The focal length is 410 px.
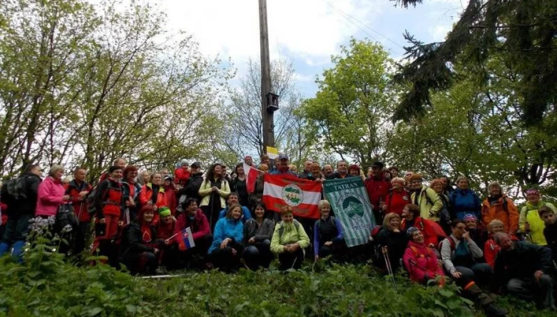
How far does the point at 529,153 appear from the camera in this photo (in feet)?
55.6

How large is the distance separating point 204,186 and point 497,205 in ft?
19.1

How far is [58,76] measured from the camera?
12719 mm

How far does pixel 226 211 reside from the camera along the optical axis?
796cm

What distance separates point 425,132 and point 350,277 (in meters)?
18.2

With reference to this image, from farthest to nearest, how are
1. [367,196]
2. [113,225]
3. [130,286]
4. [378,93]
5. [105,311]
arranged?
[378,93] → [367,196] → [113,225] → [130,286] → [105,311]

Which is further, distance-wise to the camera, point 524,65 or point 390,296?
point 524,65

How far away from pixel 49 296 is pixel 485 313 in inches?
224

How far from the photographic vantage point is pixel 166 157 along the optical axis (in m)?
18.2

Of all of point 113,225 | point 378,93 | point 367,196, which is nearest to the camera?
point 113,225

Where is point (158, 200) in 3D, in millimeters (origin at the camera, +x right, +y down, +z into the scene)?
(-2377, 827, 8133)

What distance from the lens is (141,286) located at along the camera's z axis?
5.35m

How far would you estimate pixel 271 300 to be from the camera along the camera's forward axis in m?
5.41

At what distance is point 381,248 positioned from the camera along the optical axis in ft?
23.3

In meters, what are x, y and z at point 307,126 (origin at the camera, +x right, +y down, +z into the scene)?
(2.00, -2.20, 28.36)

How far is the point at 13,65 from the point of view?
12047 mm

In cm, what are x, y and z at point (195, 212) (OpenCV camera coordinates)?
(-160, 105, 796)

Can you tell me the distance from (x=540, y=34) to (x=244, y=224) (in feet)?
21.2

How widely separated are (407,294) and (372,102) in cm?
2185

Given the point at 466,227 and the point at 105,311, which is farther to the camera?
the point at 466,227

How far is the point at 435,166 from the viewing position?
23484mm

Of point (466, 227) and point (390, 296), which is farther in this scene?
point (466, 227)

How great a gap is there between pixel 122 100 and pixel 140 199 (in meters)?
9.12
